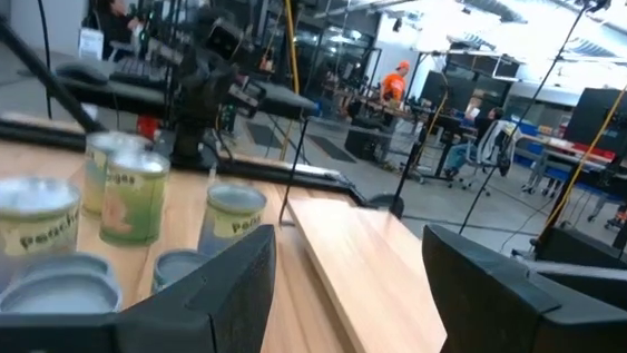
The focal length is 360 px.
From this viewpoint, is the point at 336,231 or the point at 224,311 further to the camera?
the point at 336,231

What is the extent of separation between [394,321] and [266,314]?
0.304 metres

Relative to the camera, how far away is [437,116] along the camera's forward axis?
4330 mm

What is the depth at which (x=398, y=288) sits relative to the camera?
418 mm

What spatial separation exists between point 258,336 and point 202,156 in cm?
68.9

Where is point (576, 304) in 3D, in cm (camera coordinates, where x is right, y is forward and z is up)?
(4.4, 6.0, -2.2)

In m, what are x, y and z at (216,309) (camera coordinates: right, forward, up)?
(-0.016, 0.061, -0.022)

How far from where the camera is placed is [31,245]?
0.286m

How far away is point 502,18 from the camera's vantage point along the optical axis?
4485mm

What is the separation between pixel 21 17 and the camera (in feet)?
13.891

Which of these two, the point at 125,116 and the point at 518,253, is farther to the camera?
the point at 518,253

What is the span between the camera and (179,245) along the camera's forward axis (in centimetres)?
46.6

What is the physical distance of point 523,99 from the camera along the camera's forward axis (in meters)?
4.615

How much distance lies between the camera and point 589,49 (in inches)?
169.44

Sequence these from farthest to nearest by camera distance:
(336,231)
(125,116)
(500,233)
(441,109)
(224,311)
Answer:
(441,109) > (500,233) > (125,116) > (336,231) > (224,311)

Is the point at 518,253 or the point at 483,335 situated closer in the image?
the point at 483,335

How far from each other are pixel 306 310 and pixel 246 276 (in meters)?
0.358

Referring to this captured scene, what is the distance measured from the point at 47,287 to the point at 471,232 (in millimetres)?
3294

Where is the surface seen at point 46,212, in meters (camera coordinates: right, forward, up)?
(-0.211, 0.286, -0.028)

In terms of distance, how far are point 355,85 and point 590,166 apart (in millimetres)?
2926

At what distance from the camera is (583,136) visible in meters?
2.435

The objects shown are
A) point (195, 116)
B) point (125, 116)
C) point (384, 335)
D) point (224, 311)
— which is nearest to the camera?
point (224, 311)

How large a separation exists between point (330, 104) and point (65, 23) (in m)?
3.235
